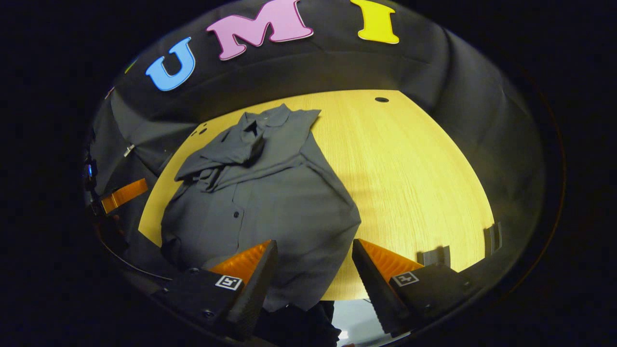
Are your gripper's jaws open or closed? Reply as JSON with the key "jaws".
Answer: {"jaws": "open"}
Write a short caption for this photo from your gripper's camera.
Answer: A dark garment lies on a wooden tabletop in front of a gripper with orange fingertips.
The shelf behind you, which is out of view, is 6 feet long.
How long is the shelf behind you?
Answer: The shelf behind me is 6 feet long.
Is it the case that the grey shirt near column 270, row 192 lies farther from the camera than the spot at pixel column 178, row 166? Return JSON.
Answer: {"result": false}
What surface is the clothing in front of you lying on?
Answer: It is lying on a light yellow wooden tabletop.
